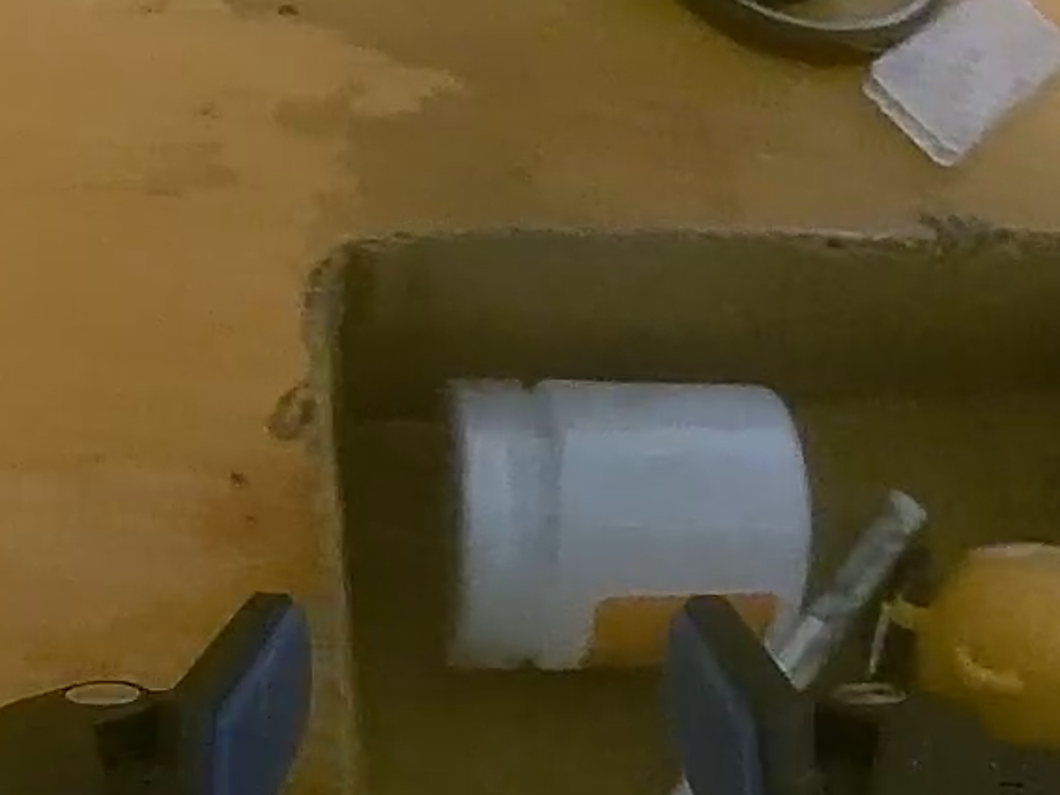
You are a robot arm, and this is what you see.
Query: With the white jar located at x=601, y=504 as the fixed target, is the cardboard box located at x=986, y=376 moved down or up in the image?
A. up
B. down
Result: B
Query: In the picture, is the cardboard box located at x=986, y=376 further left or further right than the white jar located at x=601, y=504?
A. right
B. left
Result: A
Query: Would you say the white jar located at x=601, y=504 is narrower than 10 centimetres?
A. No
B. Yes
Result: B
